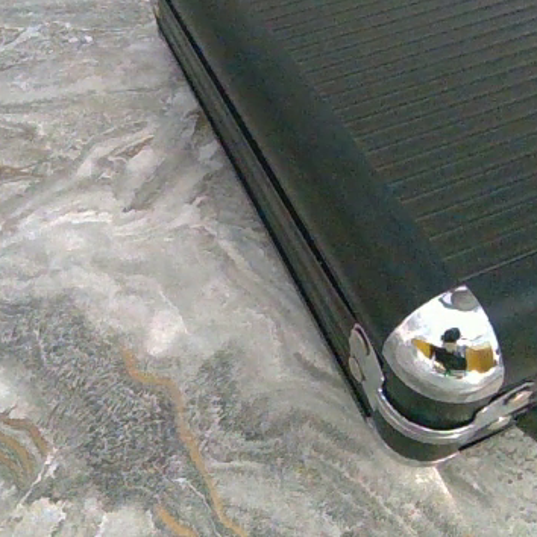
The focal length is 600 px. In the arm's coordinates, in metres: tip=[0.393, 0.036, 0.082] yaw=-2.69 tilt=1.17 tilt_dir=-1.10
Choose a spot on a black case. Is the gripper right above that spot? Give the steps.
Black case: at (478, 70)
Going straight down, the gripper lands at: (266, 534)
Error right in the image ≈ 0.057 m
Error up in the image ≈ 0.085 m
Image right, in the arm's axes = (cos(yaw), sin(yaw)) = (cos(-2.69), sin(-2.69)) = (-0.900, -0.436)
Image up, in the arm's axes = (-sin(yaw), cos(yaw)) = (0.436, -0.900)
Move = error right × image right + error up × image up = 0.057 × (-0.900, -0.436) + 0.085 × (0.436, -0.900) = (-0.014, -0.101) m
Goal = tip + move = (0.393, 0.036) + (-0.014, -0.101) = (0.379, -0.065) m
Distance to move = √((-0.014)² + (-0.101)²) = 0.102 m
Lined up (within 0.02 m)? 0.102 ≥ 0.02, so no
